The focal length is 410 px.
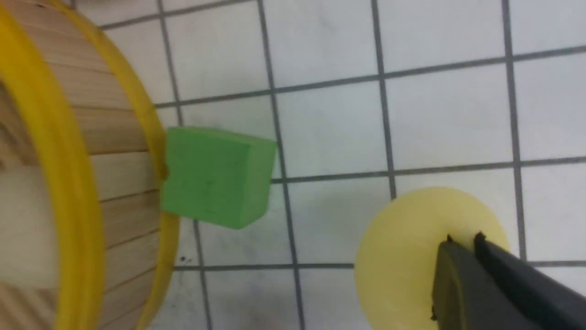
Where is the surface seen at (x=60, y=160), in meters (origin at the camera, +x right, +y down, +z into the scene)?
(-0.082, -0.004, 0.142)

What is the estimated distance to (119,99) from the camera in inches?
7.09

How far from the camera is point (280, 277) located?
196 millimetres

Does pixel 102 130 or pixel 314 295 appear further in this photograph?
pixel 314 295

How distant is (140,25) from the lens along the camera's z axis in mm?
199

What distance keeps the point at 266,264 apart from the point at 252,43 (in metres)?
0.102

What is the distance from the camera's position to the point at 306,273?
0.631ft

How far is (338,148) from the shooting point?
0.182 meters

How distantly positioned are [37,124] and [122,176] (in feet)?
0.124

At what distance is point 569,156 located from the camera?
6.22 inches

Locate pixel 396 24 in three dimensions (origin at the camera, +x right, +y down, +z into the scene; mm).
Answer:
(38, -60, 169)

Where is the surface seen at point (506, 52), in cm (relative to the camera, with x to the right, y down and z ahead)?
(7.8, -4.6, 15.9)

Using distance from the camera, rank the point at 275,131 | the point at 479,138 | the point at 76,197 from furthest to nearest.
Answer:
the point at 275,131 > the point at 479,138 > the point at 76,197

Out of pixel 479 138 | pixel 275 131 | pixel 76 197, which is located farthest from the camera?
pixel 275 131

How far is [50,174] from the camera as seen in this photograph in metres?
0.140

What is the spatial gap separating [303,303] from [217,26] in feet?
0.437

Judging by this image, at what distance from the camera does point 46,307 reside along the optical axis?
203mm

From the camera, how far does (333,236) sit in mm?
187

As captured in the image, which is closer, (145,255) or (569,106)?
(569,106)

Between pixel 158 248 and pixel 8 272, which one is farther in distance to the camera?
pixel 158 248

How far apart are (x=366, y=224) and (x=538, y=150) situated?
73mm

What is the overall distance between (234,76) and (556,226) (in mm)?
147

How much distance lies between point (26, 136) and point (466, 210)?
0.190m
